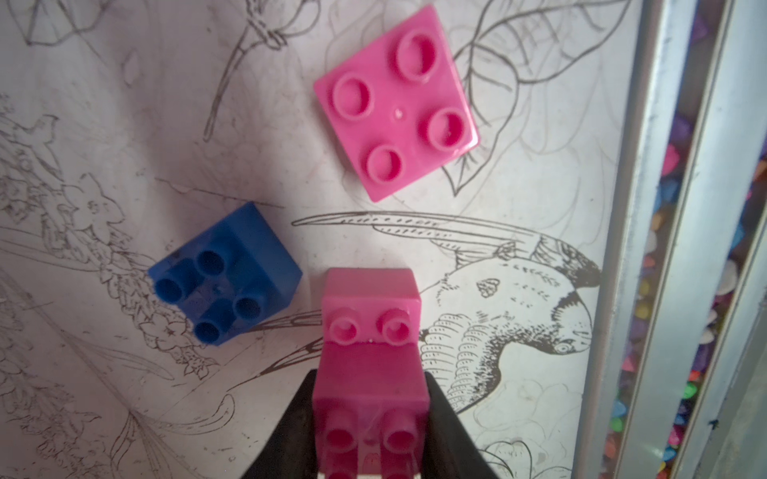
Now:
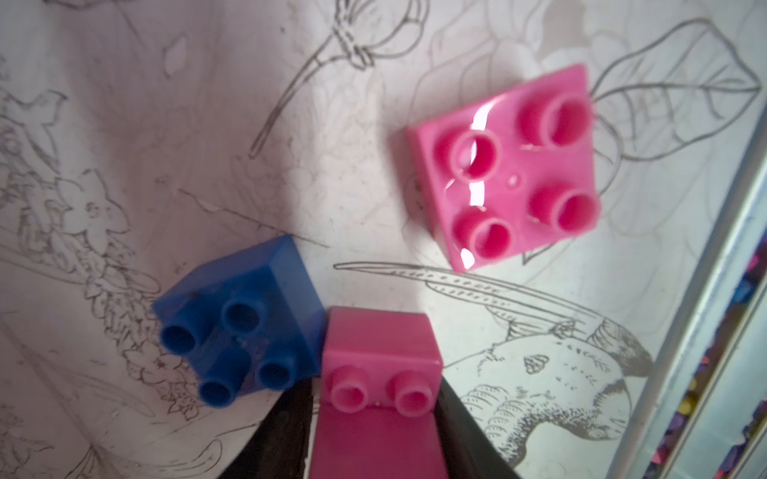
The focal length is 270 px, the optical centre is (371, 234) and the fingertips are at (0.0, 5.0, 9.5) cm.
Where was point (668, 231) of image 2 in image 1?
[580, 143]
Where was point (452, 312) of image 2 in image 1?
[402, 250]
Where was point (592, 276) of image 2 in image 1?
[520, 197]
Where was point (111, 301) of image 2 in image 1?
[121, 283]
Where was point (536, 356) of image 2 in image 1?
[487, 280]
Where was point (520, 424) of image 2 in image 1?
[488, 347]
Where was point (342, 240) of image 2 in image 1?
[293, 199]
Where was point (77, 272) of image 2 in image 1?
[91, 261]
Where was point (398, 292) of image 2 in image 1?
[351, 238]
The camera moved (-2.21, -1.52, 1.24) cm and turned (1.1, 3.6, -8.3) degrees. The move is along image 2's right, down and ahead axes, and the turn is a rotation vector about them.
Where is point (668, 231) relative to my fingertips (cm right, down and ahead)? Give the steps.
Same point in image 1: (580, 143)
Lens distortion: small
Corrected for the turn = (580, 143) rotated by (-1.1, -3.6, 8.3) degrees = (563, 181)
Parallax in x = 563 - 668 = -105 px
Pixels from centre = 563 - 371 = 192 px
Depth = (focal length * move right - pixels from centre * move ahead) / parallax = (270 * (-2.21) - 192 * 1.24) / (-105) = (-596.7 - 238.08) / (-105) = -834.78 / (-105) = 8.0 cm
Right of the camera = (x - centre x) * depth / focal length = (668 - 371) * 8.0 / 270 = 8.8 cm
Down from the camera = (y - centre y) * depth / focal length = (231 - 234) * 8.0 / 270 = -0.1 cm
Offset = (right, down, depth) - fingertips = (8.8, -0.1, 8.0) - (0.0, 5.0, 9.5) = (8.8, -5.1, -1.5) cm
If I closed now, would that point be between the fingertips? no
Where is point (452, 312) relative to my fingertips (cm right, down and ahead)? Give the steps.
Same point in image 1: (402, 250)
Lens distortion: small
Corrected for the turn = (402, 250) rotated by (-1.1, -3.6, 8.3) degrees = (382, 258)
Parallax in x = 382 - 452 = -70 px
Pixels from centre = 382 - 371 = 11 px
Depth = (focal length * move right - pixels from centre * move ahead) / parallax = (270 * (-2.21) - 11 * 1.24) / (-70) = (-596.7 - 13.64) / (-70) = -610.34 / (-70) = 8.7 cm
Right of the camera = (x - centre x) * depth / focal length = (452 - 371) * 8.7 / 270 = 2.6 cm
Down from the camera = (y - centre y) * depth / focal length = (312 - 234) * 8.7 / 270 = 2.5 cm
Offset = (right, down, depth) - fingertips = (2.6, 2.5, 8.7) - (0.0, 5.0, 9.5) = (2.6, -2.5, -0.8) cm
If I closed now, would that point be between the fingertips? no
